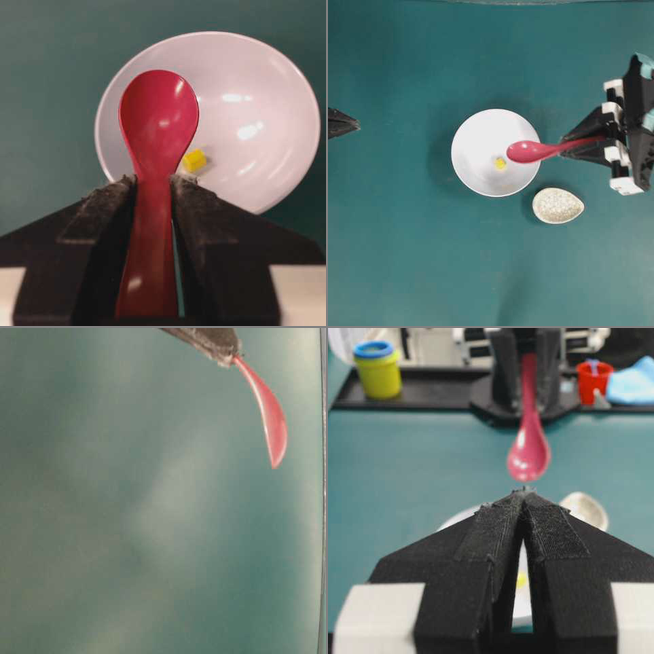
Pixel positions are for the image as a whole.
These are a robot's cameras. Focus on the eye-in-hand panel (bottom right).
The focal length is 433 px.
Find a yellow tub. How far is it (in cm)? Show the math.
Position in the image: (377, 369)
Opposite edges: (374, 341), (380, 399)
Apparent span = √((380 - 374)² + (399 - 341)²) = 58 px
Real span ≈ 10.8 cm
Distance = focal length · real span / apparent span = 433 · 10.8 / 58 = 80.6 cm
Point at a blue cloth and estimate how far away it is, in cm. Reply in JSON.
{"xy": [646, 382], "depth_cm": 84.7}
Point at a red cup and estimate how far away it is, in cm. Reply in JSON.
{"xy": [592, 380], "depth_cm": 79.7}
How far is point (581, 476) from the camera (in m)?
0.619
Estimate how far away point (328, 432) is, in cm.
69.6
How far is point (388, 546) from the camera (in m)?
0.498
